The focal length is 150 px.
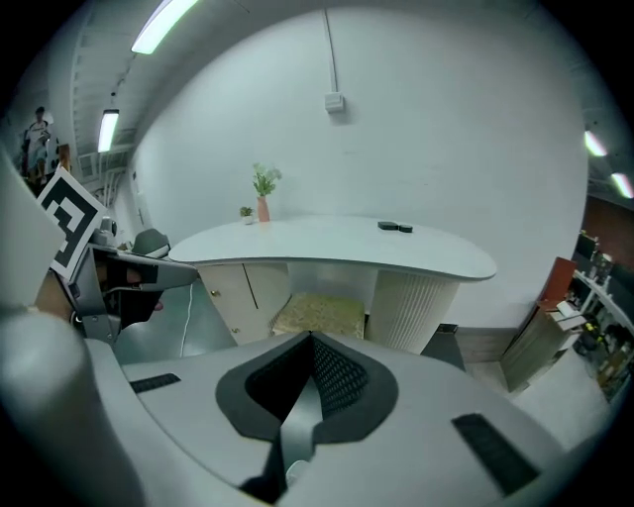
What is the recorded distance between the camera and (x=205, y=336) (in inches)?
32.72

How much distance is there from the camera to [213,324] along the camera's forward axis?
3.086ft

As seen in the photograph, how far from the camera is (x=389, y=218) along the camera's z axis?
2.243 feet

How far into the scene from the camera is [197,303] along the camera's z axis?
3.670 ft

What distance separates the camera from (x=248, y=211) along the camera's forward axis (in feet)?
2.239

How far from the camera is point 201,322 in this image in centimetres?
93.9

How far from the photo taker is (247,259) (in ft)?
1.059

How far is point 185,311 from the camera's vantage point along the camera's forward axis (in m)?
1.012
